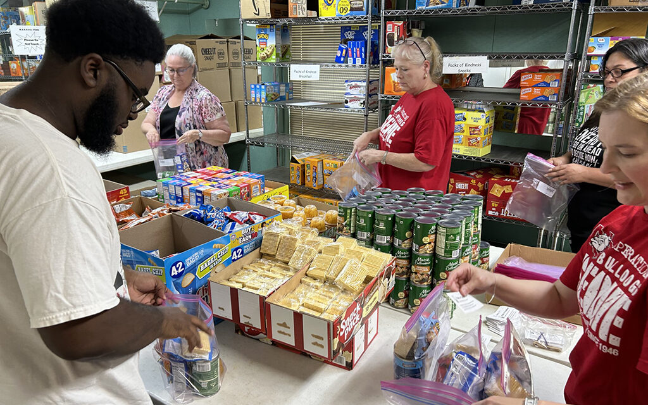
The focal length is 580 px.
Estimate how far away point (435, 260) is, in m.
1.524
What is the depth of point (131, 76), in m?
1.008
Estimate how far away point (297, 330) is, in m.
1.315
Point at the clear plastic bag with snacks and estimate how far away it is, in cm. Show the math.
Location: (194, 361)
Edges: (189, 295), (192, 400)
Size in the image = √((192 - 189)² + (400 - 295)²) = 105 px
Real size ≈ 23.0 cm
Depth = focal length × real size / size in the image = 580 × 23.0 / 105 = 127.0 cm
